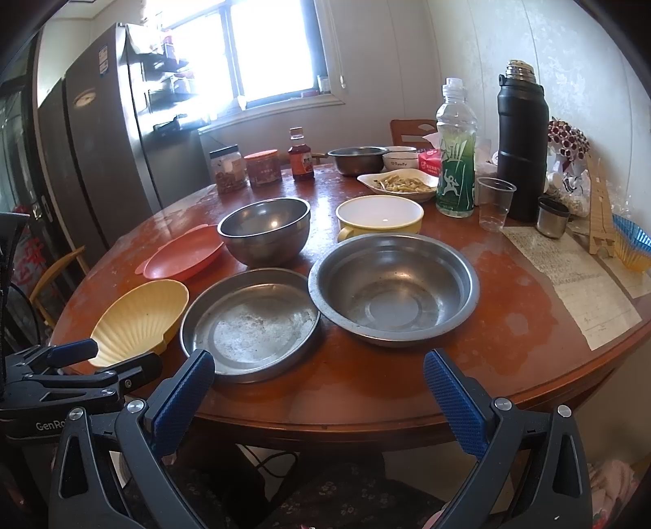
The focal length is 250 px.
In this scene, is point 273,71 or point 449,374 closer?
point 449,374

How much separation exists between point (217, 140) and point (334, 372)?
1642 millimetres

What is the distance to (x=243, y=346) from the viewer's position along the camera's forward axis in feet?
0.704

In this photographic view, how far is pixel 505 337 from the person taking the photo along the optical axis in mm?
176

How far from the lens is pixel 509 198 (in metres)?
0.273

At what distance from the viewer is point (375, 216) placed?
0.341 metres

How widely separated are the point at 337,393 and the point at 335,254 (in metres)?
0.131

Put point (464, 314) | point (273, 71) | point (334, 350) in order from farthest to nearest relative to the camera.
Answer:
point (273, 71), point (334, 350), point (464, 314)

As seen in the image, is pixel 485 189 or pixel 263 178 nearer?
pixel 485 189

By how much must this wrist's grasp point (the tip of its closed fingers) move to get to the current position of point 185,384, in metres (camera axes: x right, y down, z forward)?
(-0.054, 0.005, -0.049)

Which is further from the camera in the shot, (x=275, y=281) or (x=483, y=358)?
(x=275, y=281)

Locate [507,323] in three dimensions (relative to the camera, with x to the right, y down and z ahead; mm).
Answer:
(177, 44, 187)

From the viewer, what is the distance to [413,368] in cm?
17.5

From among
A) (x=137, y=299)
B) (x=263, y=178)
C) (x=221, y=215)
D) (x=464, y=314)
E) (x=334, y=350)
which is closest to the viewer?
(x=464, y=314)

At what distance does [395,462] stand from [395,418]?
688mm

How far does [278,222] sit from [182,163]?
119.8 cm

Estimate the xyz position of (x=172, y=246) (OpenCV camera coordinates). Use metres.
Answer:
(-0.258, -0.054, 0.377)

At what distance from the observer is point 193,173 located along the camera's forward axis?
4.080ft

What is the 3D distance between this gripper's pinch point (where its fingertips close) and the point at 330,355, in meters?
0.075

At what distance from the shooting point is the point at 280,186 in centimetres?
64.2

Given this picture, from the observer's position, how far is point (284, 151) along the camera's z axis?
1399mm

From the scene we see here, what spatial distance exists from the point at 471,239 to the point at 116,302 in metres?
0.501

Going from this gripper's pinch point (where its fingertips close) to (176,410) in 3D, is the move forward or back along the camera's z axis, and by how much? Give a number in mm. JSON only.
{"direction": "back", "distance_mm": 59}

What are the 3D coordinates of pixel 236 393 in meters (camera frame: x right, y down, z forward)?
(-0.068, 0.092, 0.177)

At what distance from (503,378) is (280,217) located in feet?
1.043

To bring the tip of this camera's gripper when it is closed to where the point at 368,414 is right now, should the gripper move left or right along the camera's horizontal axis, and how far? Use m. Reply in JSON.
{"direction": "right", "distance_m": 0.031}

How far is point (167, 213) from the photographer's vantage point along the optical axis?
656 mm
